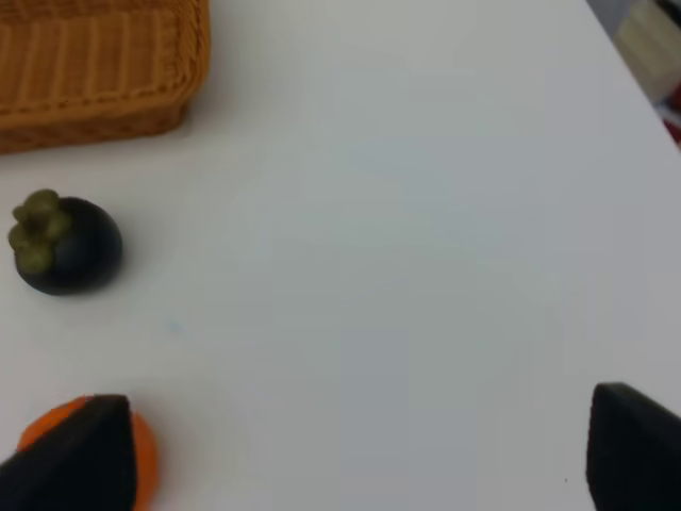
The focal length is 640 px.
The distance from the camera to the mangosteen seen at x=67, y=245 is 38 cm.
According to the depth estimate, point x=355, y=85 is 51 cm from the camera.
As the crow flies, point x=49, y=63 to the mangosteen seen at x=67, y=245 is 22 cm.
